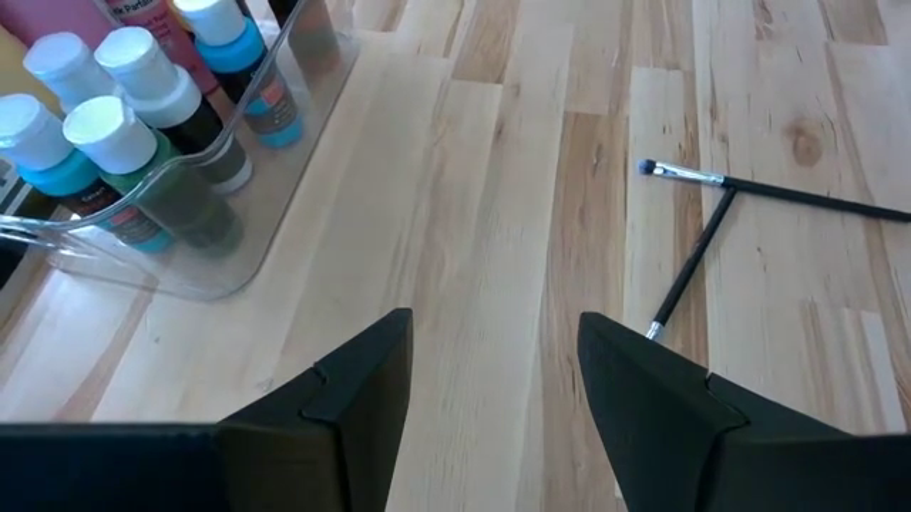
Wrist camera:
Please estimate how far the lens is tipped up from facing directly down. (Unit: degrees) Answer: 27
